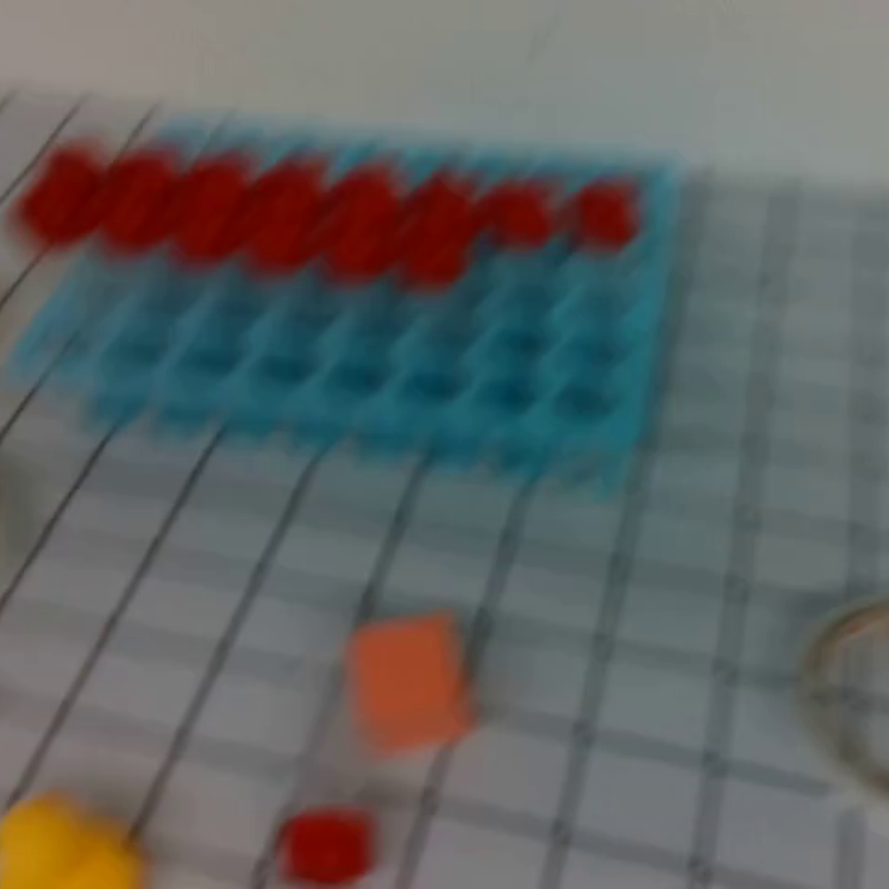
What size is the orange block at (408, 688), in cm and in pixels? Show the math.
Actual span ≈ 4.6 cm
Edges: (395, 621), (420, 746)
Span in pixels = sqrt((420 - 395)^2 + (746 - 621)^2) = 127 px
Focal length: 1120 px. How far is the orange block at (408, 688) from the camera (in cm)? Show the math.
Depth = focal length * actual span / span in pixels = 1120 * 4.6 / 127 = 40.6 cm
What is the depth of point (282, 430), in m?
0.50
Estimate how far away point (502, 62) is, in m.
0.60
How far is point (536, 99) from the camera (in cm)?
61.3
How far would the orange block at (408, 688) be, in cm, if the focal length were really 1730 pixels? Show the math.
Depth = focal length * actual span / span in pixels = 1730 * 4.6 / 127 = 62.7 cm
